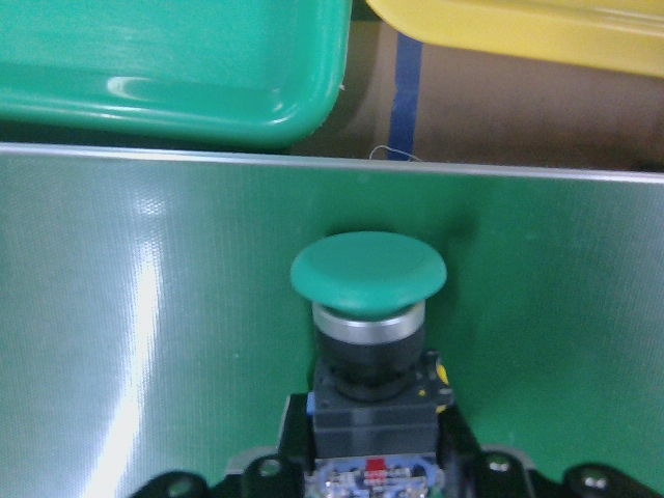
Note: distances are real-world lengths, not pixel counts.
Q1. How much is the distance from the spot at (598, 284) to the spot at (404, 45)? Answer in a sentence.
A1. As the crow flies, the spot at (598, 284) to the spot at (404, 45) is 11.5 cm.

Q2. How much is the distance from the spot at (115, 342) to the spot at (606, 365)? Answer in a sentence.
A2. As the crow flies, the spot at (115, 342) to the spot at (606, 365) is 15.1 cm.

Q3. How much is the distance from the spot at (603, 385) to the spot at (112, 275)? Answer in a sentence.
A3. As the crow flies, the spot at (603, 385) to the spot at (112, 275) is 15.3 cm.

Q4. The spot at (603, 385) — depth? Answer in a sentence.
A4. The depth of the spot at (603, 385) is 14.9 cm.

